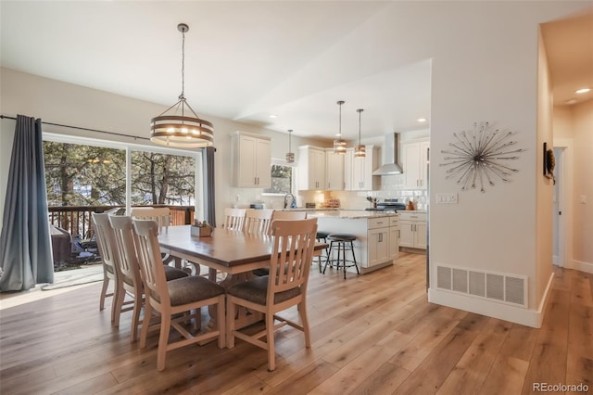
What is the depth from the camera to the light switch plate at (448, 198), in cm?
322.3
